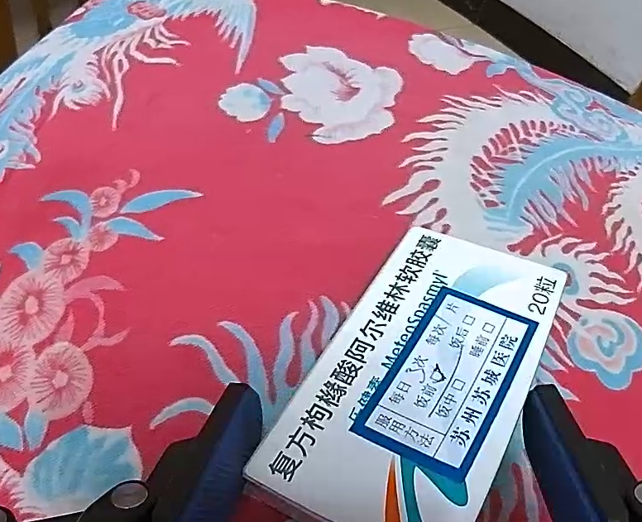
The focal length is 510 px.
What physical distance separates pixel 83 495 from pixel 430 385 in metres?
0.094

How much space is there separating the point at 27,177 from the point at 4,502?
0.383 feet

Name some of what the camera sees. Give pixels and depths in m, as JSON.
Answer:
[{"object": "red flowered tablecloth", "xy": [143, 157], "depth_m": 0.183}]

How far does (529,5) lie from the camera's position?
1346 mm

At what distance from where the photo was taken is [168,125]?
196 mm

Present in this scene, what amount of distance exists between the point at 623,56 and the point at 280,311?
1456 mm

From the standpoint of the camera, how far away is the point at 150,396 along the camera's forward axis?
13.1cm

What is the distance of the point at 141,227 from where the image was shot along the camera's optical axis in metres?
0.164

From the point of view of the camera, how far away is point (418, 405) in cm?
11.8

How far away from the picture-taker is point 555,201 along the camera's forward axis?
8.00 inches

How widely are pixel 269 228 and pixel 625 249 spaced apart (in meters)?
0.149

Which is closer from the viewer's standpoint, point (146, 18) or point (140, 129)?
point (140, 129)

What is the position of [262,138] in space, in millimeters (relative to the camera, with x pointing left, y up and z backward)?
(24, 48, -198)

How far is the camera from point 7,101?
0.634ft

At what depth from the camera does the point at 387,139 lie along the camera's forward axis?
0.685 ft

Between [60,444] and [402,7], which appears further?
[402,7]

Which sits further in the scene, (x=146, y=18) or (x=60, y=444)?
(x=146, y=18)

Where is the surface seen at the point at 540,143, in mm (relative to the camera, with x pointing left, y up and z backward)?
(-105, 58, -228)
